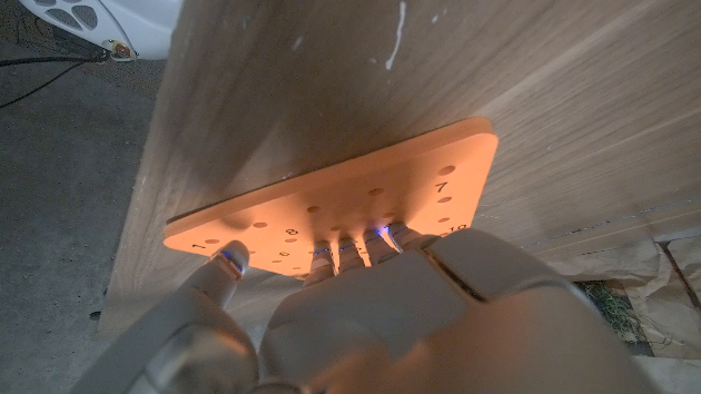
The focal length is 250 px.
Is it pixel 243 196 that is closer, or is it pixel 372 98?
pixel 372 98

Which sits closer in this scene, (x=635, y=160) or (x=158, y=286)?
(x=635, y=160)

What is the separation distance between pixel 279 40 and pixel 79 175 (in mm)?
755

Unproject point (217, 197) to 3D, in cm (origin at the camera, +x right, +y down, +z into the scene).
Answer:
(-6.2, 0.0, 11.4)

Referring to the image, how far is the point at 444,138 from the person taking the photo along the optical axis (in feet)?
0.298

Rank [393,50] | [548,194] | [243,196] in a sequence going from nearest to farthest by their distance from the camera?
[393,50], [243,196], [548,194]

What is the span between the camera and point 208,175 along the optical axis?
0.101m

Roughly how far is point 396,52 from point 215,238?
4.46 inches

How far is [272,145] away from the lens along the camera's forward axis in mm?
92

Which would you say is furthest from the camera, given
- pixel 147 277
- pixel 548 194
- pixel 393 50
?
pixel 147 277

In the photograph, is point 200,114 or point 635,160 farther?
point 635,160

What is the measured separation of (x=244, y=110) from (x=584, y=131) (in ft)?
0.429

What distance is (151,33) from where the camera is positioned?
0.268m

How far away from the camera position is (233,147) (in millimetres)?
90

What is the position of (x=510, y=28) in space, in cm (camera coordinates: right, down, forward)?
(4.1, -4.0, 6.7)

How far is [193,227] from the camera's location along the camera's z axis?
11.7 centimetres

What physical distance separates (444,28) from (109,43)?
37.9cm

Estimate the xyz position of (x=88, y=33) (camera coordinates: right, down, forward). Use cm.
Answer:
(-28.3, -16.1, 26.6)

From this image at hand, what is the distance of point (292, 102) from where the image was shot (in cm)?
7.8

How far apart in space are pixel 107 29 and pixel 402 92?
1.171ft

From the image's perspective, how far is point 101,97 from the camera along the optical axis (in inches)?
23.62

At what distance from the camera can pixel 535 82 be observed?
82 mm

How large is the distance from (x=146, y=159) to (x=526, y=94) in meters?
0.136
